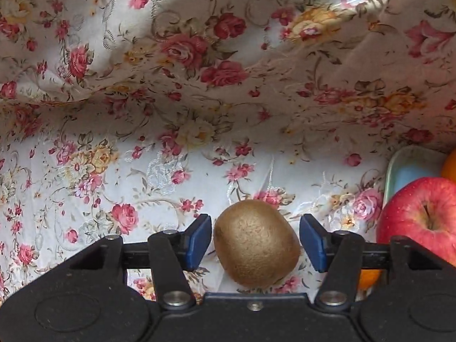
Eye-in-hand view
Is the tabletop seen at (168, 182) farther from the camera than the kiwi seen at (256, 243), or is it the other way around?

The tabletop

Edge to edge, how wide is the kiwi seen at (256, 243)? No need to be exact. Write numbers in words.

Five centimetres

